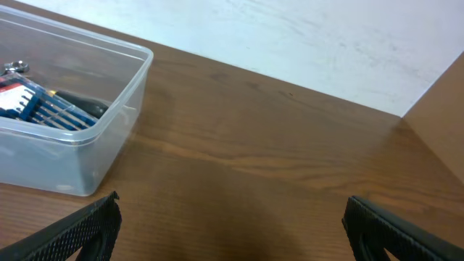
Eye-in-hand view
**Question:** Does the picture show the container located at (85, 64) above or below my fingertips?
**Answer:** above

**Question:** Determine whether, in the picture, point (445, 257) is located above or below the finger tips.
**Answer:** below

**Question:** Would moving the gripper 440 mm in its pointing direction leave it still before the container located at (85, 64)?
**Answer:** no

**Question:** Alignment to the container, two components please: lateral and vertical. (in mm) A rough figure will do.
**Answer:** 198 mm left, then 20 mm up

